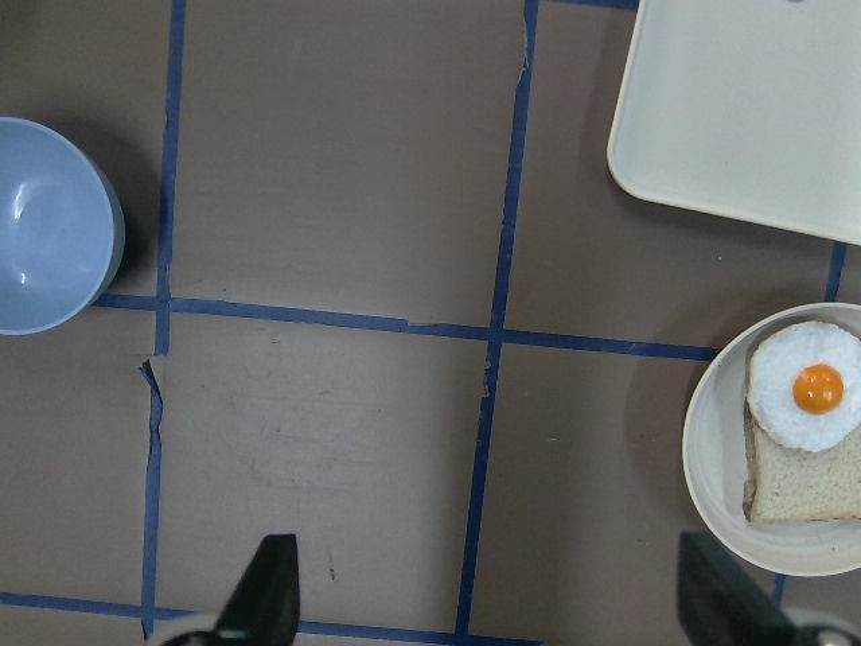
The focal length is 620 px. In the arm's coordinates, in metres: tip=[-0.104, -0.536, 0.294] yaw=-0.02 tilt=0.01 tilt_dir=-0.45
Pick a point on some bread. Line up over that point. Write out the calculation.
Bread: pixel (794, 483)
Spot straight below the gripper: (448, 359)
Gap right in the image ≈ 0.250 m
Gap up in the image ≈ -0.092 m
Image right, in the arm's axes = (cos(yaw), sin(yaw)) = (cos(-0.02), sin(-0.02)) = (1.000, -0.020)
Image up, in the arm's axes = (-sin(yaw), cos(yaw)) = (0.020, 1.000)
Move = gap right * image right + gap up * image up = 0.250 * (1.000, -0.020) + (-0.092) * (0.020, 1.000) = (0.248, -0.097) m
Goal = tip + move = (-0.104, -0.536) + (0.248, -0.097) = (0.144, -0.633) m
Distance to move = sqrt(0.248^2 + (-0.097)^2) = 0.266 m
Lined up before the move (within 0.02 m)? 0.266 >= 0.02, so no
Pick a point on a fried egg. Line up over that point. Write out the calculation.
Fried egg: pixel (805, 369)
Spot straight below the gripper: (448, 359)
Gap right in the image ≈ 0.247 m
Gap up in the image ≈ -0.006 m
Image right, in the arm's axes = (cos(yaw), sin(yaw)) = (cos(-0.02), sin(-0.02)) = (1.000, -0.020)
Image up, in the arm's axes = (-sin(yaw), cos(yaw)) = (0.020, 1.000)
Move = gap right * image right + gap up * image up = 0.247 * (1.000, -0.020) + (-0.006) * (0.020, 1.000) = (0.247, -0.011) m
Goal = tip + move = (-0.104, -0.536) + (0.247, -0.011) = (0.143, -0.547) m
Distance to move = sqrt(0.247^2 + (-0.011)^2) = 0.247 m
Lined up before the move (within 0.02 m)? 0.247 >= 0.02, so no
